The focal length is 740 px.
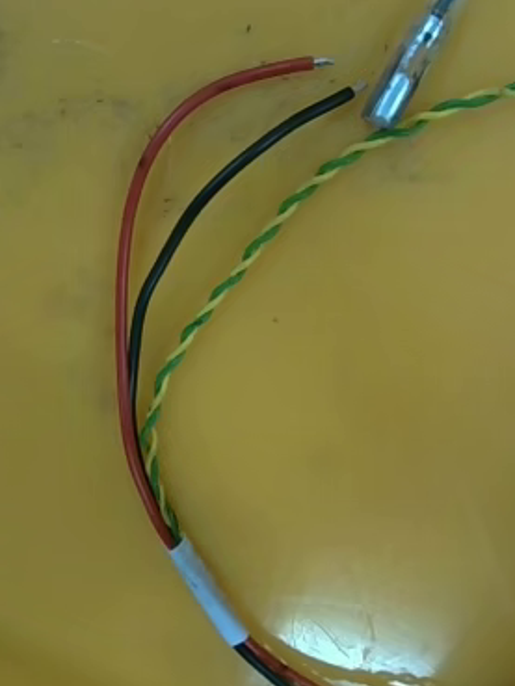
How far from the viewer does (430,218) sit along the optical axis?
11.8 centimetres

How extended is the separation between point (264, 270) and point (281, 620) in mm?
69

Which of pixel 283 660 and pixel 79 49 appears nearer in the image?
pixel 79 49

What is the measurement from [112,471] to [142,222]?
4.6 cm

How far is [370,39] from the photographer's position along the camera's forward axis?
110 millimetres

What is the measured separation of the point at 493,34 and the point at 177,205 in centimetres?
5.4

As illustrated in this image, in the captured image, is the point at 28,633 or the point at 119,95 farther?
the point at 28,633

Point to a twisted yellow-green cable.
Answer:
(255,250)

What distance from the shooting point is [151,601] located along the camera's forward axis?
0.464ft

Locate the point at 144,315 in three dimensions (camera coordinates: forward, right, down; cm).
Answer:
(12.2, -1.9, -0.5)

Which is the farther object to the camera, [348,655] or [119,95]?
[348,655]

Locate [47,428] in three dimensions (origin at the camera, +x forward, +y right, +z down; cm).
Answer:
(13.1, -3.8, 1.5)

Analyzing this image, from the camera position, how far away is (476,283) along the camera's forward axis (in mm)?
121

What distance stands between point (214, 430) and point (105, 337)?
0.025 metres

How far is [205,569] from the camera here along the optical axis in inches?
5.37

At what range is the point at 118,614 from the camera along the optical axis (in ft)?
0.468

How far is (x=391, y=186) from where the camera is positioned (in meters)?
0.116

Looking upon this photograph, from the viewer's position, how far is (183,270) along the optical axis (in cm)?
12.1
